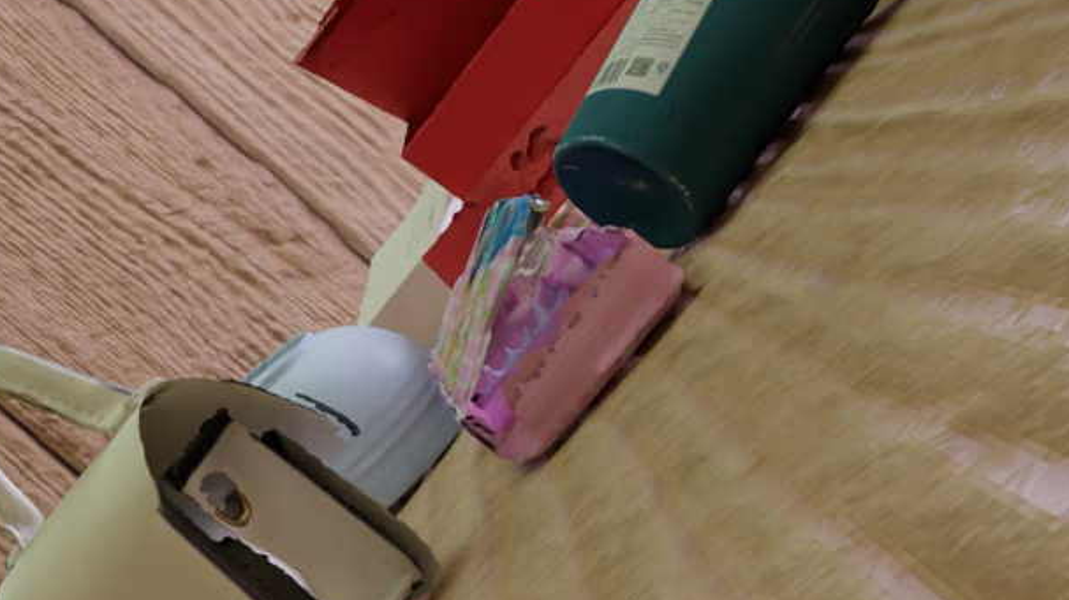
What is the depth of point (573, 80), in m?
1.008
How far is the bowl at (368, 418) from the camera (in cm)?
76.5
